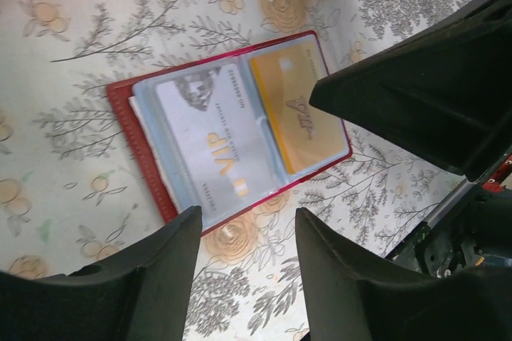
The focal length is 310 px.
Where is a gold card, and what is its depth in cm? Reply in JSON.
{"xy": [288, 69], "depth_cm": 21.8}
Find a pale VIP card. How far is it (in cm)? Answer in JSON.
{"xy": [204, 99], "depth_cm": 18.5}
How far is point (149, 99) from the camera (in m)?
0.172
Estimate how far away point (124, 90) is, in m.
0.172
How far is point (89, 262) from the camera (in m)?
0.170
